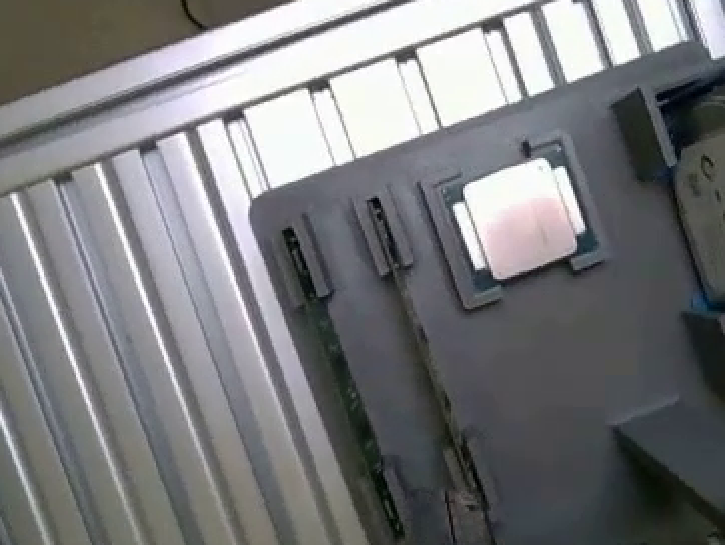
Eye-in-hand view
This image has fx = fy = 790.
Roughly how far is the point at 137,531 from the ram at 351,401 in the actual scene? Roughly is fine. 5 inches
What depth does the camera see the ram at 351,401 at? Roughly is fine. 13 inches
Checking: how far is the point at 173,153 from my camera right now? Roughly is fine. 14 inches
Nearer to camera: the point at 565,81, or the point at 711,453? the point at 711,453
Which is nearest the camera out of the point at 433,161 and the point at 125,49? the point at 433,161
